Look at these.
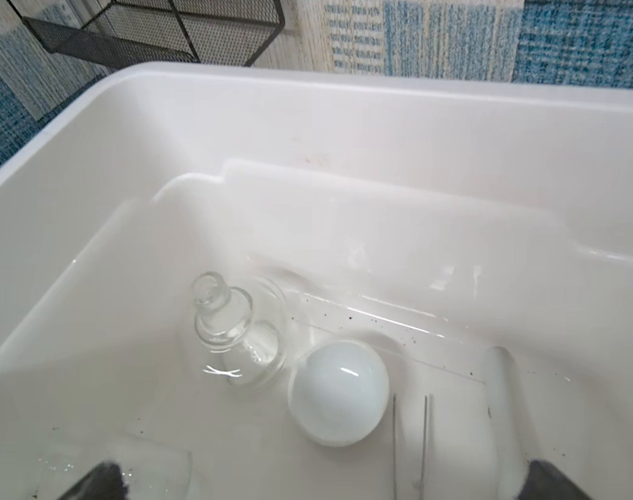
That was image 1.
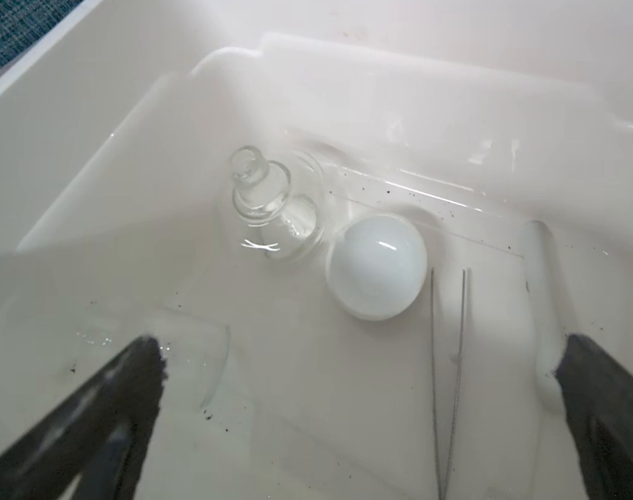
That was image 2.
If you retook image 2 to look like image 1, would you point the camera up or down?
up
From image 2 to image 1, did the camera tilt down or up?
up
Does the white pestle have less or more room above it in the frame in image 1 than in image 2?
more
